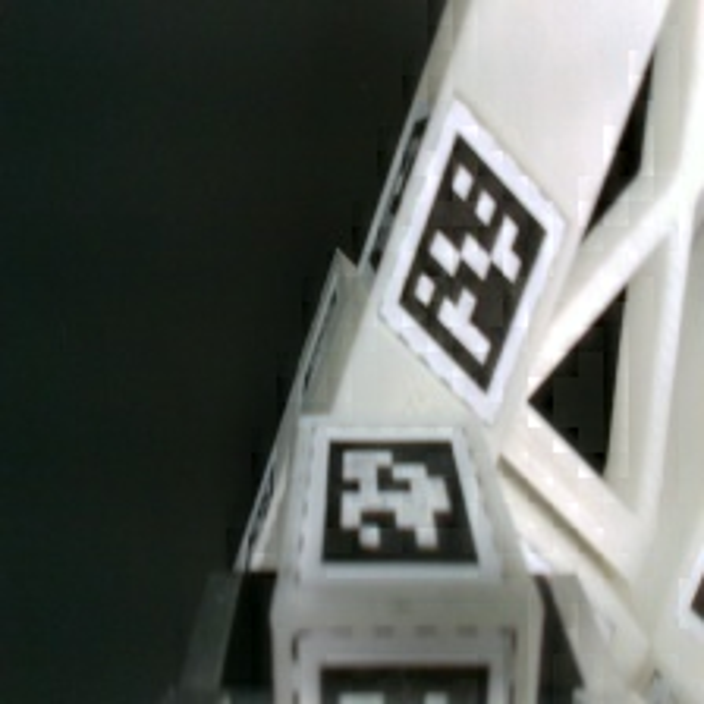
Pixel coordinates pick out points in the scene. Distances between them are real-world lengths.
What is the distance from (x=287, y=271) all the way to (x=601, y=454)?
0.133 metres

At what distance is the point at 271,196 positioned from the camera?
0.185 m

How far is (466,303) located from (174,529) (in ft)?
0.443

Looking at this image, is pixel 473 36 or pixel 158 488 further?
pixel 158 488

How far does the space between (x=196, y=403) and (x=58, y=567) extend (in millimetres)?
66

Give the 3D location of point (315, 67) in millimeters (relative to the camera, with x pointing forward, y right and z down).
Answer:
(181, -15, -57)

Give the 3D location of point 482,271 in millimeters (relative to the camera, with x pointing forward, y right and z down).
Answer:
(117, 30, -10)

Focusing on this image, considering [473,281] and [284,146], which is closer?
[473,281]

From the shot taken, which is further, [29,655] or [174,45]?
[29,655]

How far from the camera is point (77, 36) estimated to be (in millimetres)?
174

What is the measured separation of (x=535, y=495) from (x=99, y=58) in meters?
0.166

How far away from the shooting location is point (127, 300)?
0.186 metres

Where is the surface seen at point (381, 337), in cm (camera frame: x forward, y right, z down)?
(11.7, 0.6, -0.1)

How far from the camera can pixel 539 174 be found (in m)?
0.116

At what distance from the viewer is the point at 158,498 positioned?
0.196 m

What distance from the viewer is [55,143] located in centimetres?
17.7

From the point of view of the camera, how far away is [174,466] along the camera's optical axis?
0.195m

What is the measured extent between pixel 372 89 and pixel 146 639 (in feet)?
0.499

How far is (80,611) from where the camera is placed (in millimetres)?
199

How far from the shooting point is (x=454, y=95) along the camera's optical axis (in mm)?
113

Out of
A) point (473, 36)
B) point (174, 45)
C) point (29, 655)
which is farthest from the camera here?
point (29, 655)

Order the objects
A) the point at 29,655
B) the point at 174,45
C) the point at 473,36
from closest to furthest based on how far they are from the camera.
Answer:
the point at 473,36, the point at 174,45, the point at 29,655

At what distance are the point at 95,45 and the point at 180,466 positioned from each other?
91 mm
